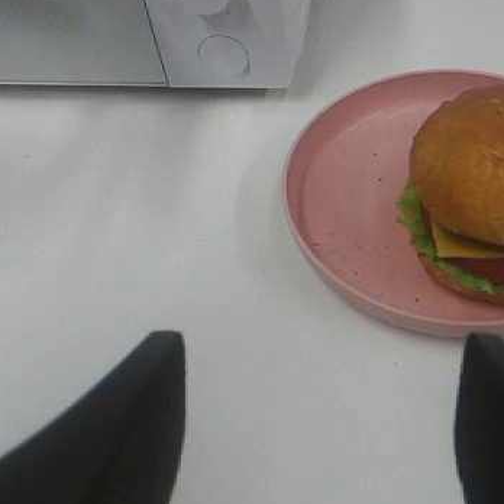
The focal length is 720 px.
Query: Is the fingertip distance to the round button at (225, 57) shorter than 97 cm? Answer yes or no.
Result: yes
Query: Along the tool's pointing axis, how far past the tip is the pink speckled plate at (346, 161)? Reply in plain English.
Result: Counting only the direction the gripper points, the pink speckled plate at (346, 161) is ahead of the jaw tips by 35.8 cm.
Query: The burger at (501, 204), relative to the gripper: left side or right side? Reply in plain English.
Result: The lateral correction needed for the burger at (501, 204) is to the right.
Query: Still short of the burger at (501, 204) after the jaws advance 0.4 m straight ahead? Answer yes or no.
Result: no
